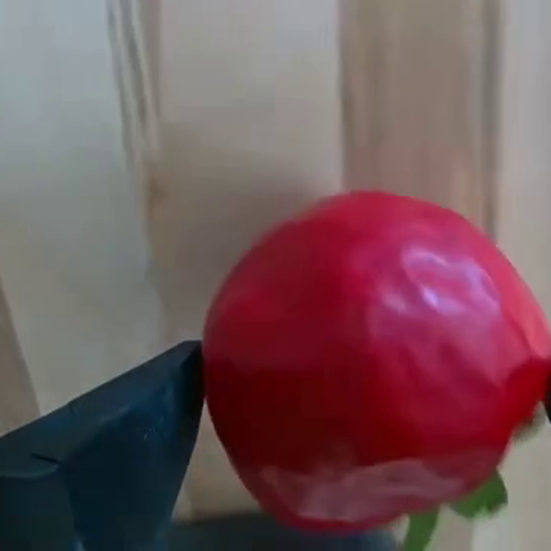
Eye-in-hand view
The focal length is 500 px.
For a student exercise: find the displacement, in the gripper frame, from the fingertips to the glossy red tomato @ (380, 349). Answer in millimetres.
3 millimeters left, then 17 millimeters up, then 24 millimeters back.

